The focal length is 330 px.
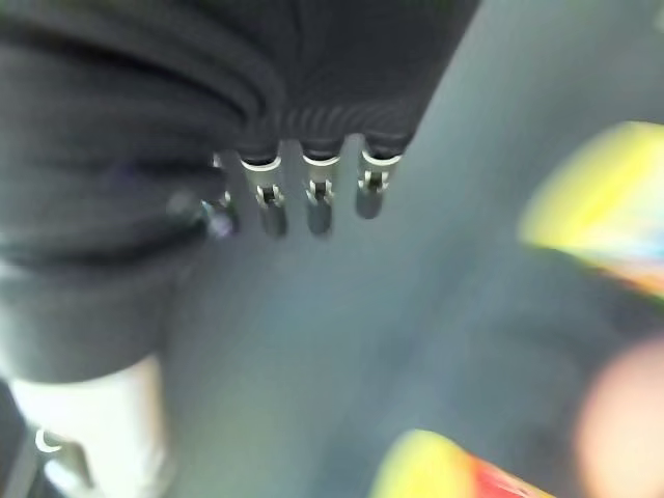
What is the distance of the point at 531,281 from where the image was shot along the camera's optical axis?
34.5 cm

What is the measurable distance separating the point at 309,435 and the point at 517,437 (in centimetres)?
23.4

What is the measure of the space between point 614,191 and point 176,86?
0.746ft

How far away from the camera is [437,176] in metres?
0.360

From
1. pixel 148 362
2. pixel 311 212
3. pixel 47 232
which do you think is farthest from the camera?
pixel 311 212

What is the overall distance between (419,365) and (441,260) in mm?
122

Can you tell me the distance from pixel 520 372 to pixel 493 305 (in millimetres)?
78

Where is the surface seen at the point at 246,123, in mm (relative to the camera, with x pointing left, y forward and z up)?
(14, 66, 28)

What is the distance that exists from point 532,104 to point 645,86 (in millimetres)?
104

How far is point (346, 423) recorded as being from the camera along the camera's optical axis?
0.396m

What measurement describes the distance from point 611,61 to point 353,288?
346mm

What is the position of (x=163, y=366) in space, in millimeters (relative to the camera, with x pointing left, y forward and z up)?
(203, 437, -136)

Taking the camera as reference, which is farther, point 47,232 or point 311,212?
point 311,212

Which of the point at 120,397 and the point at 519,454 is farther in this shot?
the point at 519,454

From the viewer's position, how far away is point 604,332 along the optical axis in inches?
13.14

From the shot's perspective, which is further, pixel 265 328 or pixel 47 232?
pixel 265 328

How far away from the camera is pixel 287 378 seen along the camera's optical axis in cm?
40.5

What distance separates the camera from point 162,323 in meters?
0.088

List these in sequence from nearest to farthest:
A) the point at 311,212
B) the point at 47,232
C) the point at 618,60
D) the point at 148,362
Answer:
the point at 47,232, the point at 148,362, the point at 311,212, the point at 618,60

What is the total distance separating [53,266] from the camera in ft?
0.203

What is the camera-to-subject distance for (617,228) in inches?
6.86

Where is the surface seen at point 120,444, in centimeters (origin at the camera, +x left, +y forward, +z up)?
(6.8, 11.5, -6.3)

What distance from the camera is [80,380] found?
0.277ft
